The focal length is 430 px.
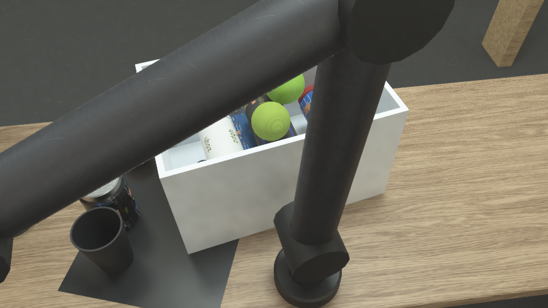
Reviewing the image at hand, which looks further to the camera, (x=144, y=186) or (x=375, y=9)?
(x=144, y=186)

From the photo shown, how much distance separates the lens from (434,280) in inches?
27.77

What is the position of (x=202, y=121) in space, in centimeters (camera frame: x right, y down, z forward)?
(-5.5, -2.5, 32.9)

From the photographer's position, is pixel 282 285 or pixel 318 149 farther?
pixel 282 285

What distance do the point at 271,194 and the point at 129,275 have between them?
278 mm

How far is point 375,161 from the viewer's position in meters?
0.726

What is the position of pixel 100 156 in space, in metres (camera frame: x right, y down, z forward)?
(-0.130, 0.002, 0.321)

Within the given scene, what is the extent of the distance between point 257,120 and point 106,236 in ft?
1.075

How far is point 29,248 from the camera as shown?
29.91 inches

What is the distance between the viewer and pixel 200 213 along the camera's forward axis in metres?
0.667

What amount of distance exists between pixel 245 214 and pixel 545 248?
0.520 metres

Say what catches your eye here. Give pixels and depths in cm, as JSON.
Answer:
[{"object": "cup", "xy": [99, 234], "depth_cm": 71.7}]

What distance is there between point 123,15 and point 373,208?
2085 millimetres

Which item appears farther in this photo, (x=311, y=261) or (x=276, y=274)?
(x=276, y=274)

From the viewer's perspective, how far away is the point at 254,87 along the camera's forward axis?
321 millimetres

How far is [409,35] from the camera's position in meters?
0.317

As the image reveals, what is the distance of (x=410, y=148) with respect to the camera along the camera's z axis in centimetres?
88.9

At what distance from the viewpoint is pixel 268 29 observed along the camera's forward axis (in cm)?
30.5
